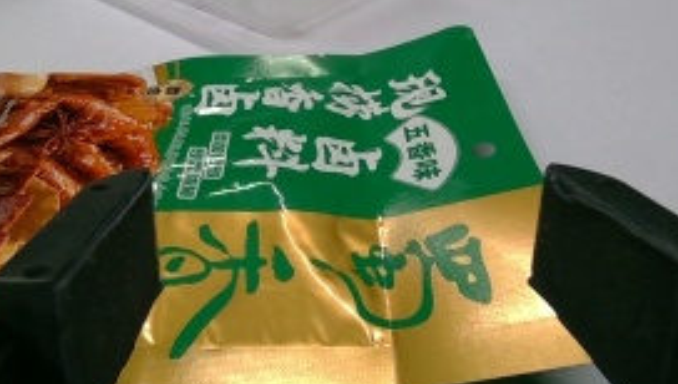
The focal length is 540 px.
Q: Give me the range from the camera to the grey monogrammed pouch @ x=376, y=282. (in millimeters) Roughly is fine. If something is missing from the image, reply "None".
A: None
Q: Camera-wise, point x=223, y=125 or point x=208, y=352, which is closer?
A: point x=208, y=352
Q: What's the z-distance of point x=482, y=285 from the camera in millimeters? Roughly is fine.
A: 147mm
Q: How far from the pouch @ x=272, y=198 is point x=444, y=198 in millimeters? Roughly is fine. If something is missing from the image, reply "None".
A: 54mm
